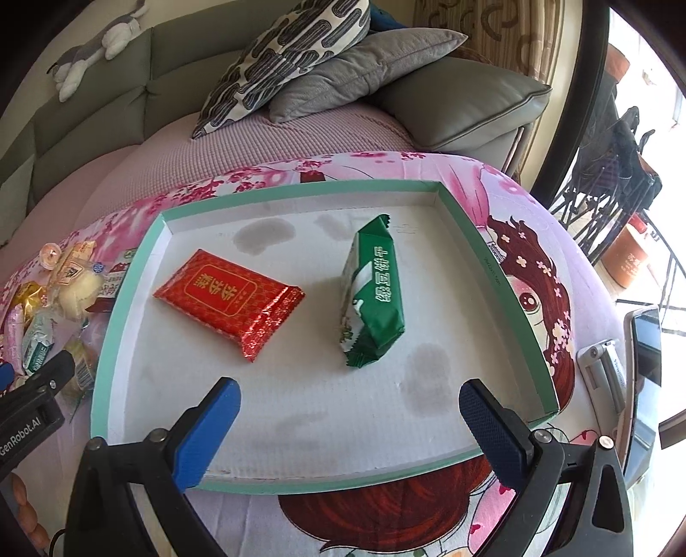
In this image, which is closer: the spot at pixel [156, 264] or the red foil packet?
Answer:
The red foil packet.
